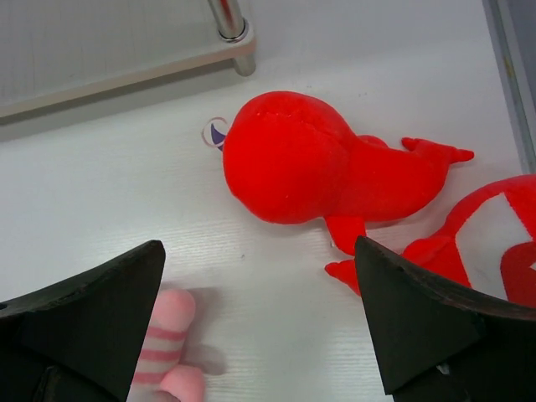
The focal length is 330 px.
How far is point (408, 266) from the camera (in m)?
0.106
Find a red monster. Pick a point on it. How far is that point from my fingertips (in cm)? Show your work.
Where the fingertips would meet: at (258, 246), depth ≈ 14.9 cm
Red monster: at (298, 167), depth ≈ 25.5 cm
Ahead = object depth - fingertip depth = 25.5 - 14.9 = 10.6 cm
Right of the fingertips ≈ 2.7 cm
Down from the fingertips ≈ -4.7 cm
Distance = √(ahead² + right² + down²) = √(10.6² + 2.7² + (-4.7)²) = 11.9 cm
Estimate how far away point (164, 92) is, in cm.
38.6
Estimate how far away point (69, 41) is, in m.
0.337
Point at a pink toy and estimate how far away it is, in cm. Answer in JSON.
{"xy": [159, 370], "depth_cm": 28.2}
